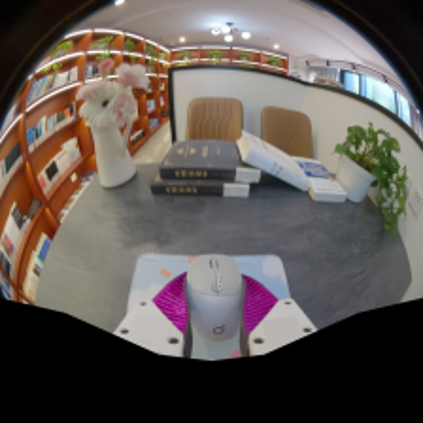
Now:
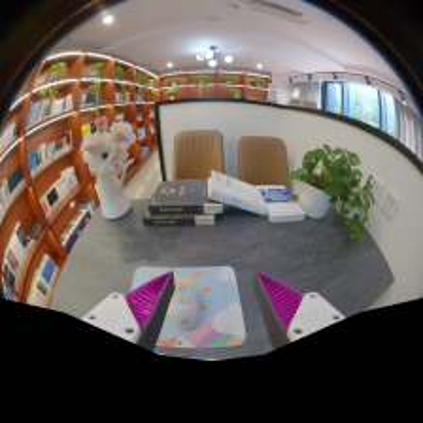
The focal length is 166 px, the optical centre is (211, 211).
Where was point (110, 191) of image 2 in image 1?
[110, 151]
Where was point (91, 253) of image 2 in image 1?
[81, 233]
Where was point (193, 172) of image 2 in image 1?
hidden
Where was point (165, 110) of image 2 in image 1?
[179, 76]
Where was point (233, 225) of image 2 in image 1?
[271, 200]
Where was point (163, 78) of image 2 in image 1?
[175, 52]
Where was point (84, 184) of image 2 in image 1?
[87, 155]
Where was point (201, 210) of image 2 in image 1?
[232, 176]
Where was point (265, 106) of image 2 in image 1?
[288, 80]
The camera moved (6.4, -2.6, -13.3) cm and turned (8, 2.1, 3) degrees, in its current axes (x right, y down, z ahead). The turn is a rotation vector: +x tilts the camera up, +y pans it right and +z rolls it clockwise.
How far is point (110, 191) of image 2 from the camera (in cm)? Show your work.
In image 1: (110, 151)
Lens distortion: too large to triangulate
Depth by eye ≈ 50.2 cm
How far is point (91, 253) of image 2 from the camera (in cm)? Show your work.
In image 1: (81, 233)
Lens distortion: too large to triangulate
Depth by eye ≈ 40.8 cm
